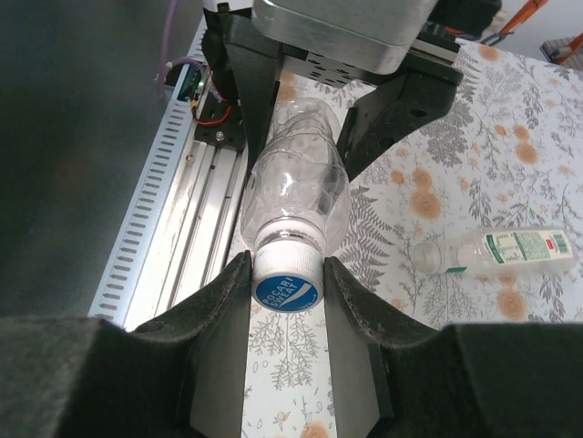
### Let me know whether the blue-topped cap at 287,292 is farther from the camera than 27 cm.
No.

### Let me know whether the plain bottle at 295,183 is farther from the camera than 30 cm.
No.

### Let me know whether point 488,187 is farther from the camera than 20 cm.
Yes.

